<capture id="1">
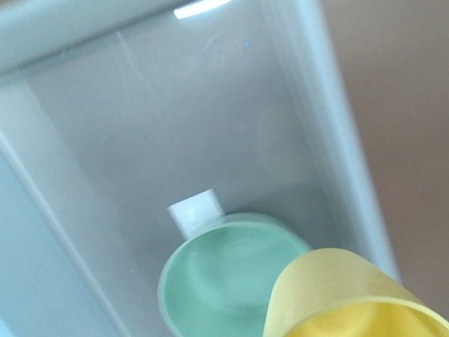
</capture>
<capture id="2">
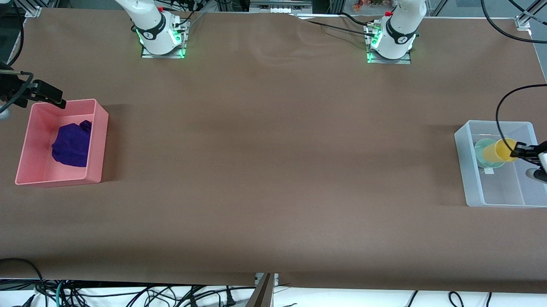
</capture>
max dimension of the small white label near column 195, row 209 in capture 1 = 3.9 cm
